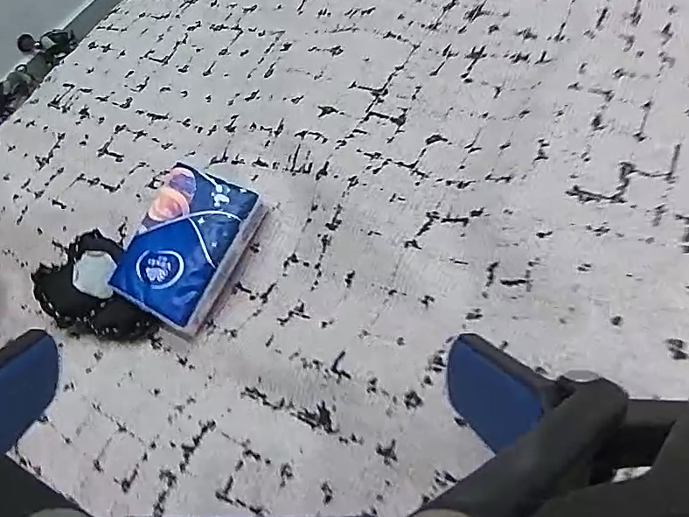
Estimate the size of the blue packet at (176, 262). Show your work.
Real span ≈ 7.2 cm
Edges: (149, 312), (223, 179)
Span in the image = √((223 − 149)² + (312 − 179)²) = 152 px
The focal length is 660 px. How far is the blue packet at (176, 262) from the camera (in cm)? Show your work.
Distance from the camera = focal length × real span / span in the image = 660 × 7.2 / 152 = 31.3 cm
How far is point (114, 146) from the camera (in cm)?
40.3
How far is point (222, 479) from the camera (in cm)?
23.8
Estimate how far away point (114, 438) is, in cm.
27.1
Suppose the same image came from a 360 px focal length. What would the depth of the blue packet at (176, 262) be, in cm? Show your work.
Distance from the camera = focal length × real span / span in the image = 360 × 7.2 / 152 = 17.1 cm
